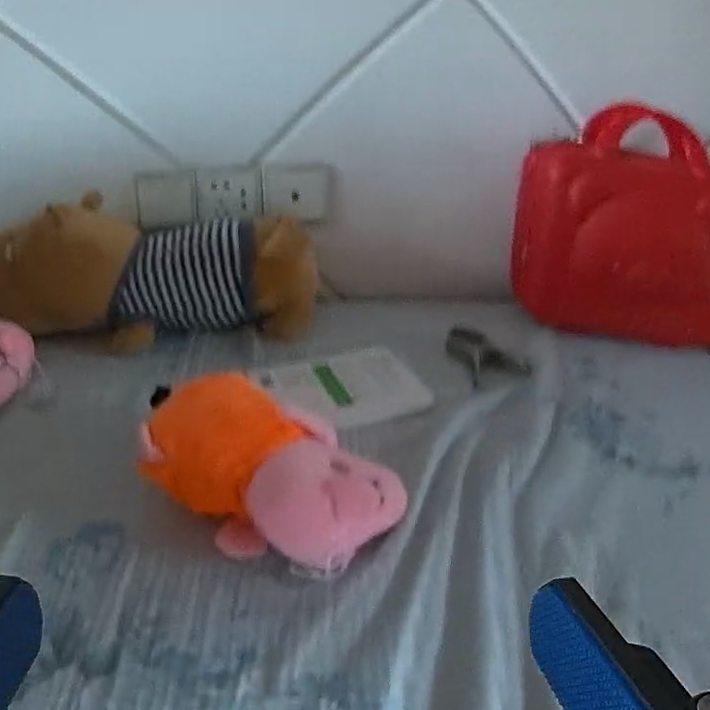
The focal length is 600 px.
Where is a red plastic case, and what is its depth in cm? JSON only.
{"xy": [627, 243], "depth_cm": 57.6}
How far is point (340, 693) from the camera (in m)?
0.32
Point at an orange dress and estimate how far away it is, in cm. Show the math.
Location: (215, 430)
Edge pixels: (176, 498), (257, 386)
Apparent size = sqrt((257 - 176)^2 + (498 - 386)^2) = 138 px
Physical size: about 10.4 cm
Distance = focal length * physical size / apparent size = 600 * 10.4 / 138 = 45.2 cm
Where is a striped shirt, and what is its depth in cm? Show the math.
Location: (183, 277)
Edge pixels: (181, 226), (182, 330)
Apparent size = sqrt((182 - 181)^2 + (330 - 226)^2) = 104 px
Physical size: about 12.1 cm
Distance = focal length * physical size / apparent size = 600 * 12.1 / 104 = 69.8 cm
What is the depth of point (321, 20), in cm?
61.0
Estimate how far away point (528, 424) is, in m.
0.54
